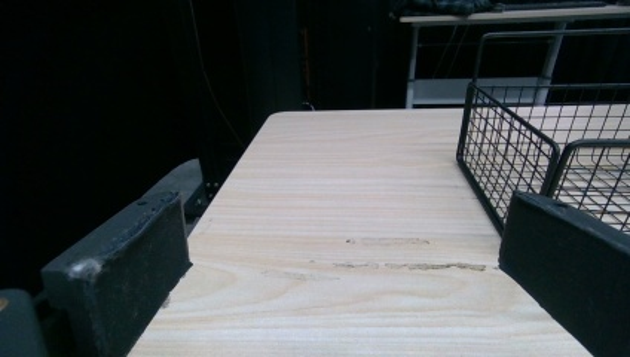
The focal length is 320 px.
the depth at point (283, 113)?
504 millimetres

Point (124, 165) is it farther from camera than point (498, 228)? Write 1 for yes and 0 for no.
1

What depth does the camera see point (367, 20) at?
1578 millimetres

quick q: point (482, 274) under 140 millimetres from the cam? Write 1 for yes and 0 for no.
0

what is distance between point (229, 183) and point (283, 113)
218 millimetres

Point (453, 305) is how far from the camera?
179 millimetres

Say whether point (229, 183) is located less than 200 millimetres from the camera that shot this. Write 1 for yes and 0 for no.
0

